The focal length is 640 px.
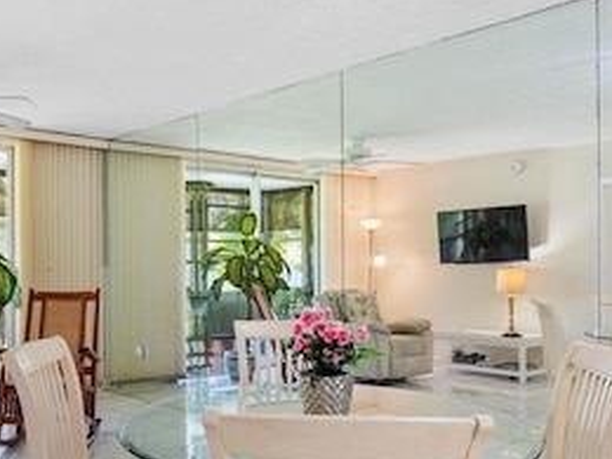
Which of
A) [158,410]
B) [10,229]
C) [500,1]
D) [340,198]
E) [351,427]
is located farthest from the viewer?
[10,229]

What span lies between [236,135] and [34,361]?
371 centimetres

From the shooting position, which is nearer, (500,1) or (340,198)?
(500,1)

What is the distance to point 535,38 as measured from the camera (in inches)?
144

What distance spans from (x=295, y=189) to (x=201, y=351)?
173 cm

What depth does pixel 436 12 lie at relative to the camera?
134 inches

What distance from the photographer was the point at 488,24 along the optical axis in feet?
11.9

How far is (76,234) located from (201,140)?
5.00 feet

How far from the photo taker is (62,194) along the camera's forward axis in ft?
18.8

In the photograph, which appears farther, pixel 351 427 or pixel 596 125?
pixel 596 125

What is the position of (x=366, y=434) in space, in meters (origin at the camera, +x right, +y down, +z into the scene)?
(0.09, 0.35, 1.07)

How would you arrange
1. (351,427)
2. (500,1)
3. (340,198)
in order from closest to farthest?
(351,427)
(500,1)
(340,198)

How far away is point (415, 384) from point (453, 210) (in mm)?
1072

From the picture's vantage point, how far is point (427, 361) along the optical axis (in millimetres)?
4050

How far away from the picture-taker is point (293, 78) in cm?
443

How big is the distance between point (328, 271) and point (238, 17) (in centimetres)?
190

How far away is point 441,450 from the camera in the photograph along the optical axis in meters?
1.10

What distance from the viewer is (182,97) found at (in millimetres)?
4716

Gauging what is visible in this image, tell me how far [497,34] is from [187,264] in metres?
3.15

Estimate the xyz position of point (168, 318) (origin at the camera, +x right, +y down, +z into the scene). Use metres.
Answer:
(-1.32, 0.85, 5.79)

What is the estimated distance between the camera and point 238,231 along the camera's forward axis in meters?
5.30

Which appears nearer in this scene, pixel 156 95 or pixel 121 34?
pixel 121 34

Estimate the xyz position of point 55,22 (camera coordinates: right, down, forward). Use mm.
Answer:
(-1273, -1031, 3115)
